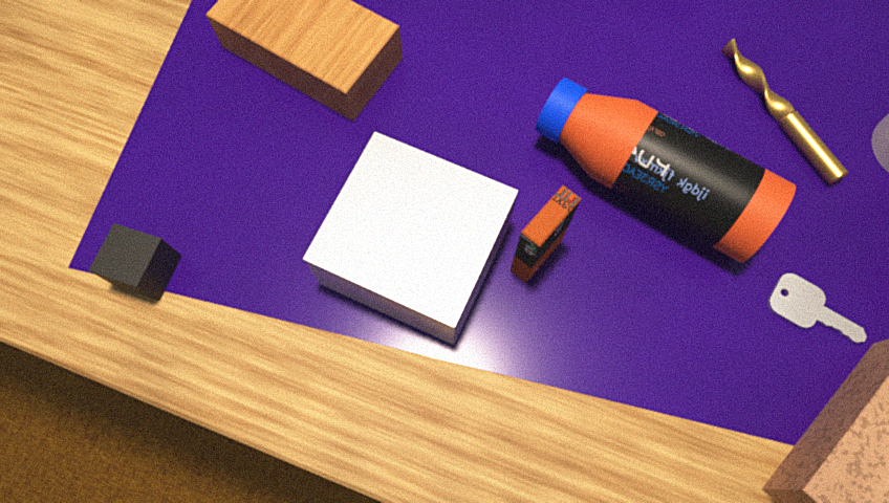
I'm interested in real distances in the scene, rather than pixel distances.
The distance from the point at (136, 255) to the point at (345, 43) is 146 millimetres.
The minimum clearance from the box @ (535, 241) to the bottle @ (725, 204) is 30 millimetres.
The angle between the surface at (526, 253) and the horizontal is 90°.
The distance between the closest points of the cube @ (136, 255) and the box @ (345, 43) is 109 millimetres.
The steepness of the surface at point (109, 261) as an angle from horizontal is 0°.
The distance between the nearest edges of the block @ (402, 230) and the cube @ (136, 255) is 72 millimetres.
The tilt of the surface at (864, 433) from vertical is 90°.
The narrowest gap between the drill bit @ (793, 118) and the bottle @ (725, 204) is 36 millimetres.
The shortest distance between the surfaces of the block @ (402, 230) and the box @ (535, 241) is 10 millimetres.
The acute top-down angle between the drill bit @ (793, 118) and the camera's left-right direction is 61°.
